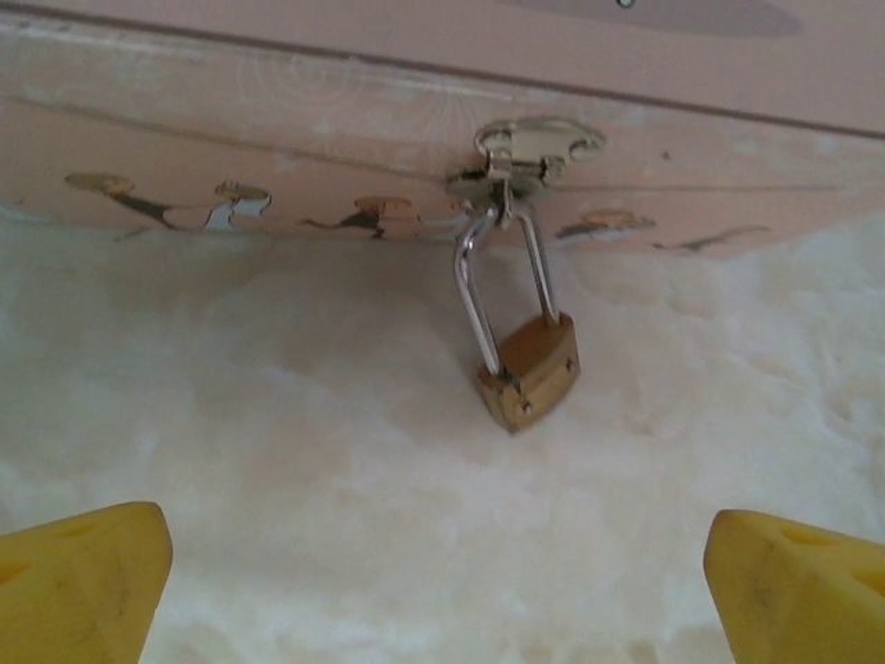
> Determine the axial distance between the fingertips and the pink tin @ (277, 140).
about 0.029 m
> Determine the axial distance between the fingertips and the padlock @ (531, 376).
about 0.055 m
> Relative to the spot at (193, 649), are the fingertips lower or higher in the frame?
higher
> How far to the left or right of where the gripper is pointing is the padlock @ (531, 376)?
right 0.025 m
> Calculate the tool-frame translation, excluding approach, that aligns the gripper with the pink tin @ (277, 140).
left 0.028 m, up 0.061 m
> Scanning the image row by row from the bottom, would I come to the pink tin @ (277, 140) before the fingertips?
no
